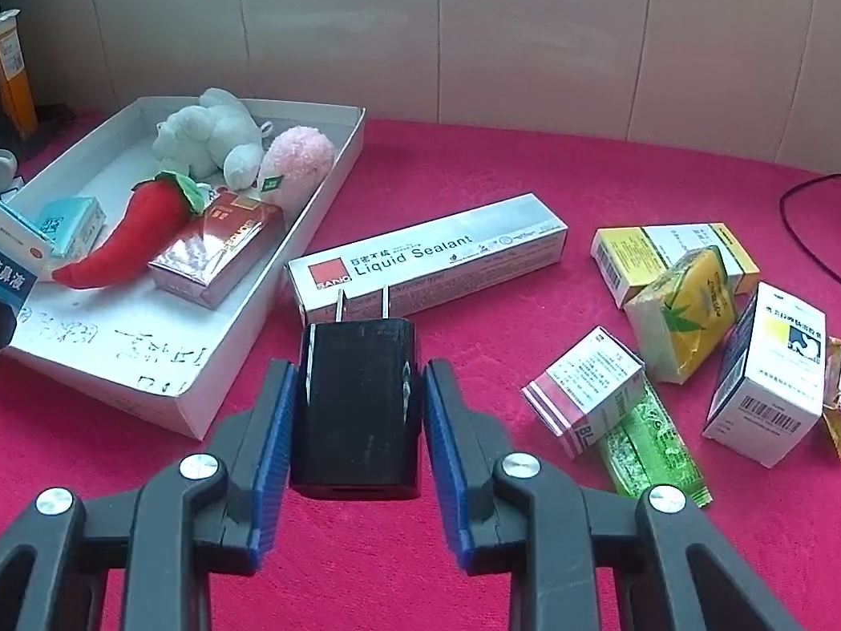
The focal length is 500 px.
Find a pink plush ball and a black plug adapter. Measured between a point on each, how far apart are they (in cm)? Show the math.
Pink plush ball: pixel (300, 159), depth ≈ 31.3 cm
Black plug adapter: pixel (357, 408), depth ≈ 10.9 cm
Difference in the image plane ≈ 10.0 cm
Depth difference = 31.3 - 10.9 = 20.4 cm
Distance = √(difference in the image plane² + depth difference²) = √(10.0² + 20.4²) = 22.7 cm
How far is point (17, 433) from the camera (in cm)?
22.3
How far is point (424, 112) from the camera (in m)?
0.48
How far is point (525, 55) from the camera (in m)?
0.42
